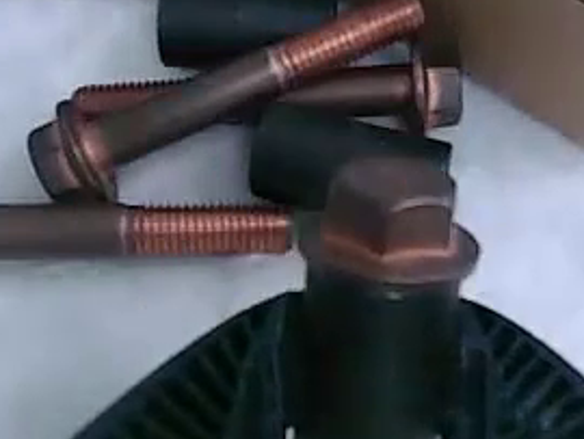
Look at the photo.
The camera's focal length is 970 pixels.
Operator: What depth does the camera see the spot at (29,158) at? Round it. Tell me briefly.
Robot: Along the camera's viewing axis, the spot at (29,158) is 20 cm out.
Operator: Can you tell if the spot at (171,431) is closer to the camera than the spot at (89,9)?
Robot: yep
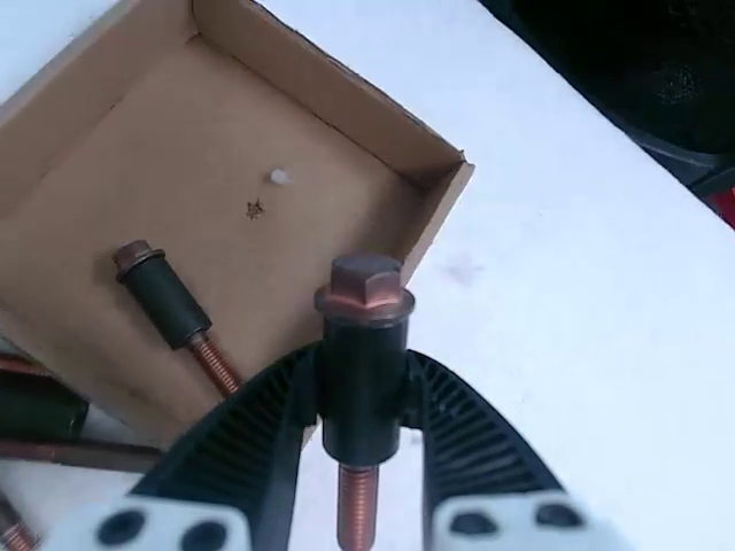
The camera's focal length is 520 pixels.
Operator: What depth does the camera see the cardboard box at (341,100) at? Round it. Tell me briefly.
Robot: Along the camera's viewing axis, the cardboard box at (341,100) is 25 cm out.
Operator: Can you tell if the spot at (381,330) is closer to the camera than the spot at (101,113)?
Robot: yep
